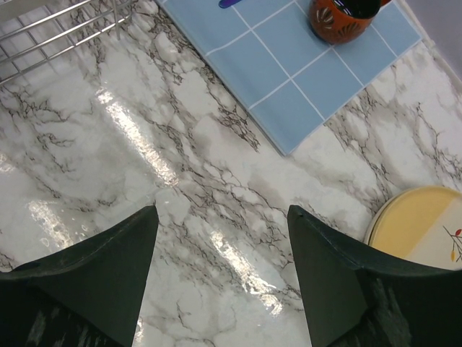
TCP to the cup at pixel (x=337, y=21) along tool axis: 282 millimetres
end effector to the blue checked placemat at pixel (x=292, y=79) axial: 253 millimetres
the blue checked placemat left-right offset from the gripper axis: right 86 millimetres
lateral gap from the gripper to the cup at pixel (x=337, y=21): right 136 millimetres
